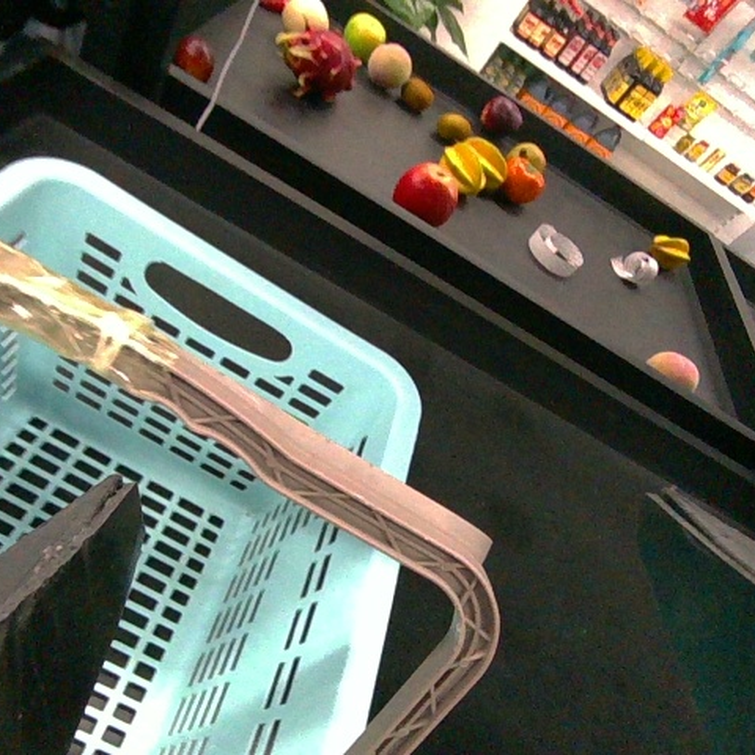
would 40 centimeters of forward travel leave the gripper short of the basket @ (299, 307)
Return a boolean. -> False
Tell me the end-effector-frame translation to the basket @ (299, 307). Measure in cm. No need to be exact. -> Left by 3 centimeters, down by 9 centimeters, forward by 30 centimeters.
